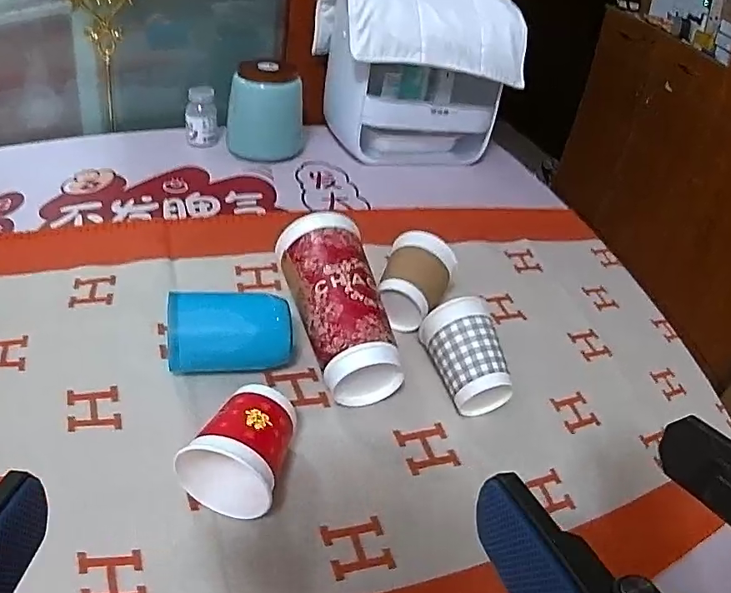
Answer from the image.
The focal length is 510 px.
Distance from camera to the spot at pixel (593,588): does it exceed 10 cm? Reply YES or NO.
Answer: NO.
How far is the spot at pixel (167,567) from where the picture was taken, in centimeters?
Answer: Approx. 29.4 cm.
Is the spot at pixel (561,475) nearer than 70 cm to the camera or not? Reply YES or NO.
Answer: YES.
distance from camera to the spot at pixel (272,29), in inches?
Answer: Approx. 31.0 in.
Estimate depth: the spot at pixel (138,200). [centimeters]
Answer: Approx. 61.2 cm.
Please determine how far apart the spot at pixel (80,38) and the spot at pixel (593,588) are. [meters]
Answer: Approx. 0.903 m.
